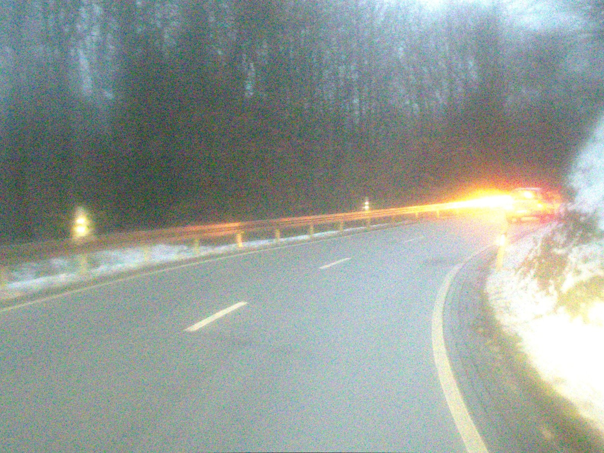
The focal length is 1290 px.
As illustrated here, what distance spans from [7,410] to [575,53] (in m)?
29.7

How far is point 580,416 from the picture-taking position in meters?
8.75

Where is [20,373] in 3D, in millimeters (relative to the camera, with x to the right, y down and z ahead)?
(-2428, 1261, 11175)

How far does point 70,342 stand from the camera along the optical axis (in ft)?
43.7

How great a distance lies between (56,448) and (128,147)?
3520 centimetres

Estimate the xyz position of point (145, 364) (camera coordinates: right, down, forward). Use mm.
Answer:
(-1486, 1303, 12278)

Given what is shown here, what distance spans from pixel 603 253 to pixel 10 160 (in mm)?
22570

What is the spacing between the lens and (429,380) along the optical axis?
36.8 ft

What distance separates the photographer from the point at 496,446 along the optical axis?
8.03m

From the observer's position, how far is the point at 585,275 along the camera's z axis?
1401 centimetres

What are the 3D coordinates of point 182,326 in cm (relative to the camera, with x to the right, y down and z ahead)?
(-140, 116, 1518)

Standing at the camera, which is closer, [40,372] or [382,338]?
[40,372]

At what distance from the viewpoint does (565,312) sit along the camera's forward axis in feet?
46.0

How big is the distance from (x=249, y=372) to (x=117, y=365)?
3.91 feet

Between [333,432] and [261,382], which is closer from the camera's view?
[333,432]

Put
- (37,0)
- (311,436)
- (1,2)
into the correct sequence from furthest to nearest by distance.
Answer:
(37,0) → (1,2) → (311,436)

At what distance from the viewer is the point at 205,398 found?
9762 mm

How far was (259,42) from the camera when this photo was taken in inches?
1780

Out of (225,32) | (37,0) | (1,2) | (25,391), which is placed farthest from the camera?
(225,32)

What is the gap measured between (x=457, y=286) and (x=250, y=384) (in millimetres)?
11461

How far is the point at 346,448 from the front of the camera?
26.2 feet

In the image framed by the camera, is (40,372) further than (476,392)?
Yes

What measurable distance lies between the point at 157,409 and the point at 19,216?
82.5 ft
